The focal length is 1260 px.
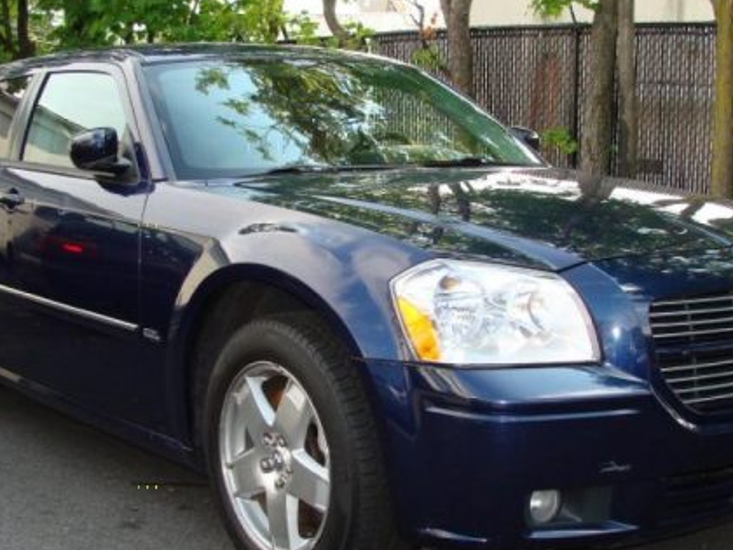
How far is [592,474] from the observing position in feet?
10.6

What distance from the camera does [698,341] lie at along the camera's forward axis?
11.3 ft

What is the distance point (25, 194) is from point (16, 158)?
364 millimetres

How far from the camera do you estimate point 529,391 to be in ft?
10.5

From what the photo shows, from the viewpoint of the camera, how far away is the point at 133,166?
174 inches

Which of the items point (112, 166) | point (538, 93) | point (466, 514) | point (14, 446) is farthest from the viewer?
point (538, 93)

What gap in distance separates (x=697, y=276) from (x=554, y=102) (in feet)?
28.8

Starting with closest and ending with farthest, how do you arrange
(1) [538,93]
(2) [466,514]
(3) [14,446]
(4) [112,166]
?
(2) [466,514]
(4) [112,166]
(3) [14,446]
(1) [538,93]

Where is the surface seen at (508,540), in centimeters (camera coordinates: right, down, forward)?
(37, 69, 328)

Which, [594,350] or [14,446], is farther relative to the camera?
[14,446]

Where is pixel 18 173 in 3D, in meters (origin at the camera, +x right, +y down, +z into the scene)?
(-1.42, -0.41, 5.14)

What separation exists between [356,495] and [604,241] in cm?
100

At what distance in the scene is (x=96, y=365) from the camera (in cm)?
453

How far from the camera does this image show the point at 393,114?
498cm

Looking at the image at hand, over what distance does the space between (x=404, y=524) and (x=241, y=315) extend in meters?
0.99

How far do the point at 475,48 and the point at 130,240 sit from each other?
876cm

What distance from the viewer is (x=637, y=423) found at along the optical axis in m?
3.27

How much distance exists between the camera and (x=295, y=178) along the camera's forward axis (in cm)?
428

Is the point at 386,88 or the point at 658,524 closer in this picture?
the point at 658,524

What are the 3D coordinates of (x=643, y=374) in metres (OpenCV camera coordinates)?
(0.72, 0.26, 3.31)

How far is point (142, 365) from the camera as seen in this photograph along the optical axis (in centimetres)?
428

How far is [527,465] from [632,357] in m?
0.41

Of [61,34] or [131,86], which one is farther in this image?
[61,34]
